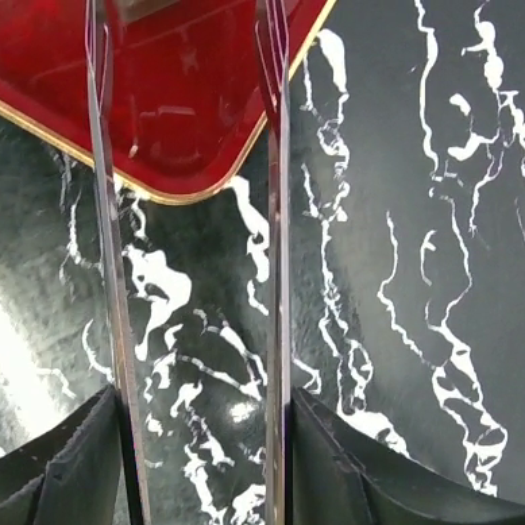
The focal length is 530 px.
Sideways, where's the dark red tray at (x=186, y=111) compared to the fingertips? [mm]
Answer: Left by 8 millimeters
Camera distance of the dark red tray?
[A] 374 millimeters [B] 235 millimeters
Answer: [B]
